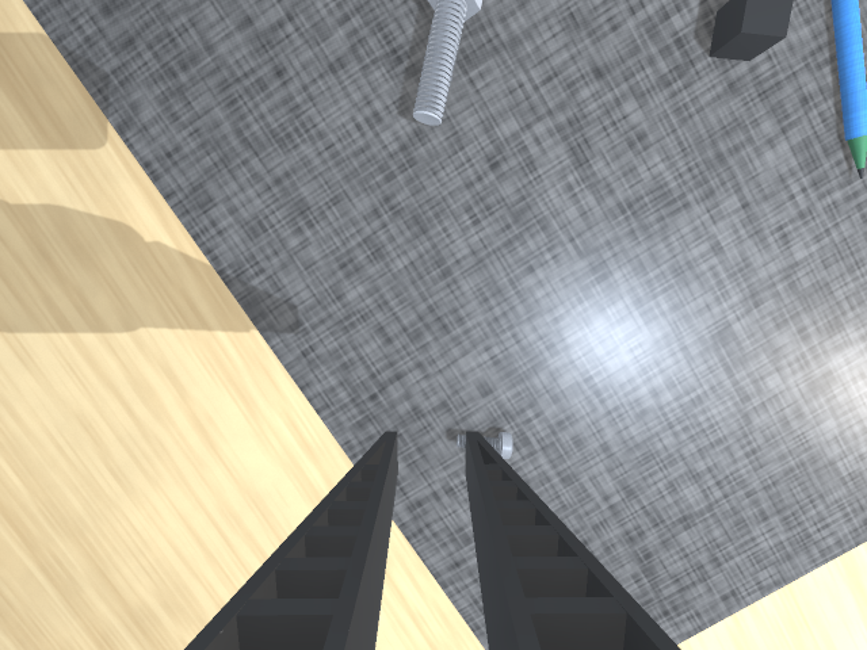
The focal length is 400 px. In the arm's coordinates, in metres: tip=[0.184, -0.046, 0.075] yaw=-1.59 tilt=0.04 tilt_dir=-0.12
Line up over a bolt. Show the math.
Bolt: at (497, 443)
Where the gripper would land: (430, 358)
Error right in the picture ≈ 0.039 m
Error up in the picture ≈ -0.048 m
Picture right, in the arm's axes = (cos(yaw), sin(yaw)) = (cos(-1.59), sin(-1.59)) = (-0.019, -1.000)
Picture up, in the arm's axes = (-sin(yaw), cos(yaw)) = (1.000, -0.019)
Move = error right · picture right + error up · picture up = 0.039 · (-0.019, -1.000) + (-0.048) · (1.000, -0.019) = (-0.049, -0.038) m
Goal = tip + move = (0.184, -0.046) + (-0.049, -0.038) = (0.135, -0.084) m
Distance to move = √((-0.049)² + (-0.038)²) = 0.062 m
Lined up already (within 0.02 m)? 0.062 ≥ 0.02, so no
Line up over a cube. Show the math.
Cube: at (749, 27)
Where the gripper would land: (430, 358)
Error right in the picture ≈ 0.154 m
Error up in the picture ≈ 0.168 m
Picture right, in the arm's axes = (cos(yaw), sin(yaw)) = (cos(-1.59), sin(-1.59)) = (-0.019, -1.000)
Picture up, in the arm's axes = (-sin(yaw), cos(yaw)) = (1.000, -0.019)
Move = error right · picture right + error up · picture up = 0.154 · (-0.019, -1.000) + 0.168 · (1.000, -0.019) = (0.165, -0.157) m
Goal = tip + move = (0.184, -0.046) + (0.165, -0.157) = (0.349, -0.203) m
Distance to move = √(0.165² + (-0.157)²) = 0.228 m
Lined up already (within 0.02 m)? 0.228 ≥ 0.02, so no
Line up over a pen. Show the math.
Pen: at (851, 77)
Where the gripper would land: (430, 358)
Error right in the picture ≈ 0.221 m
Error up in the picture ≈ 0.152 m
Picture right, in the arm's axes = (cos(yaw), sin(yaw)) = (cos(-1.59), sin(-1.59)) = (-0.019, -1.000)
Picture up, in the arm's axes = (-sin(yaw), cos(yaw)) = (1.000, -0.019)
Move = error right · picture right + error up · picture up = 0.221 · (-0.019, -1.000) + 0.152 · (1.000, -0.019) = (0.148, -0.224) m
Goal = tip + move = (0.184, -0.046) + (0.148, -0.224) = (0.332, -0.270) m
Distance to move = √(0.148² + (-0.224)²) = 0.268 m
Lined up already (within 0.02 m)? 0.268 ≥ 0.02, so no
